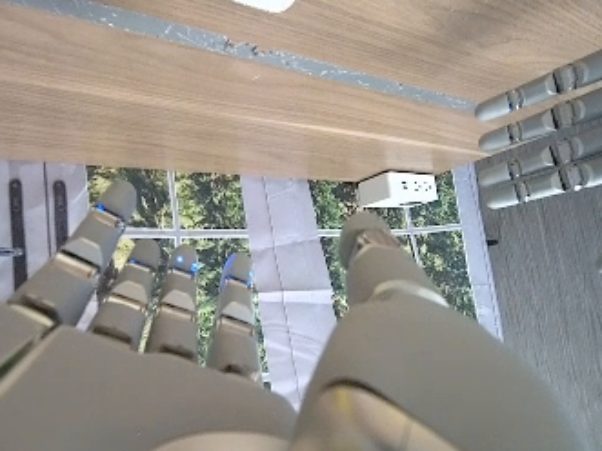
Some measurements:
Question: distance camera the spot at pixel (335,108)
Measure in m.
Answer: Approx. 0.474 metres.

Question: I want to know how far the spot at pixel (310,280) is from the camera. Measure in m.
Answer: Approx. 0.680 metres.

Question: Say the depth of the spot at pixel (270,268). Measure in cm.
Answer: Approx. 63.4 centimetres.

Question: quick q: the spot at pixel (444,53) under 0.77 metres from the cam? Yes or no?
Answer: Yes.

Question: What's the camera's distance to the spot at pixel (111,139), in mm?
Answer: Approx. 429 millimetres.

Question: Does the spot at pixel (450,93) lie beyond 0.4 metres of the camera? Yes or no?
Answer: Yes.

